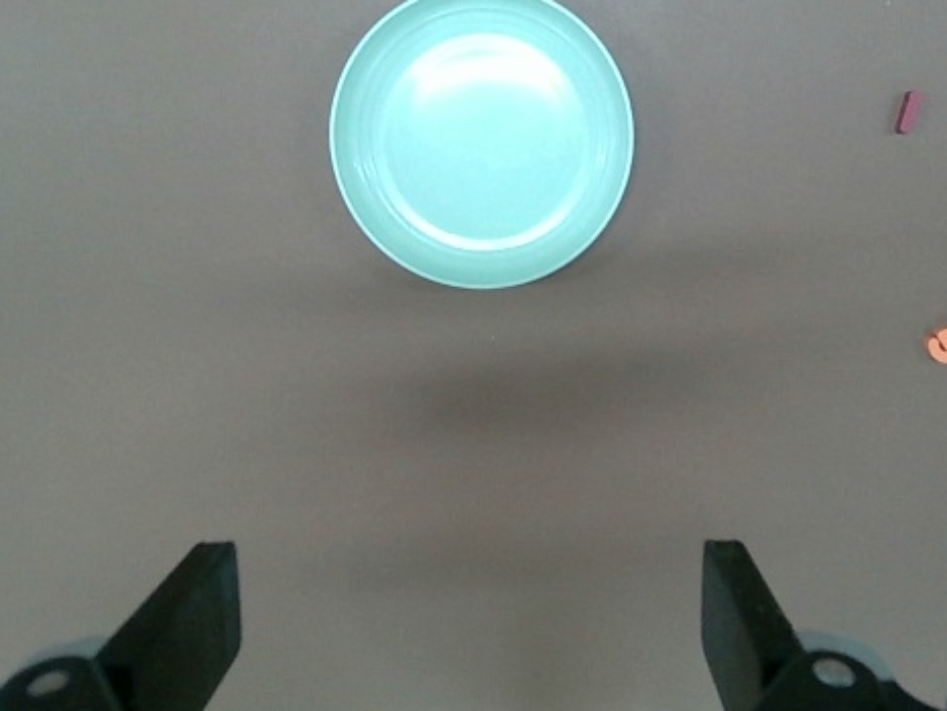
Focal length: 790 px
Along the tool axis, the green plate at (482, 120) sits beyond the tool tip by 37.6 centimetres.
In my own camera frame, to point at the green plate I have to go up.
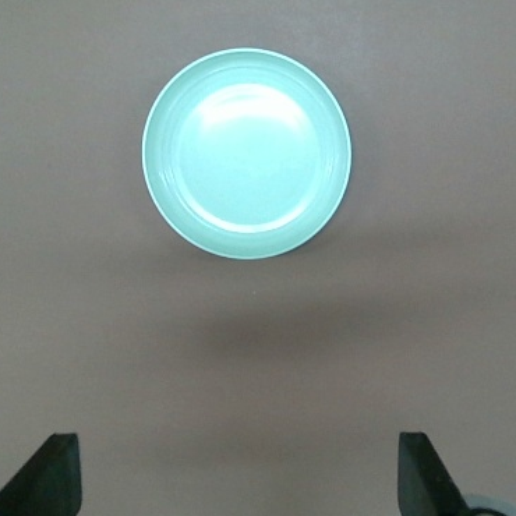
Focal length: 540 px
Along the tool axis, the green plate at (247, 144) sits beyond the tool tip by 37.4 centimetres.
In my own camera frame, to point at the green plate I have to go up.
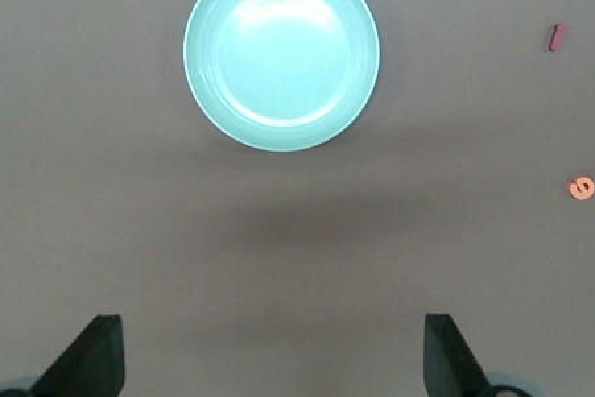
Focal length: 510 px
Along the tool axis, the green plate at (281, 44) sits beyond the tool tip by 37.9 centimetres.
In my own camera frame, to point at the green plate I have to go up.
